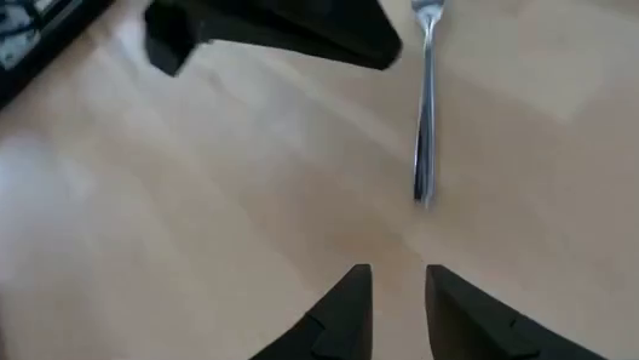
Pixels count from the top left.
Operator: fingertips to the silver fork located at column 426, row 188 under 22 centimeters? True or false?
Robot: True.
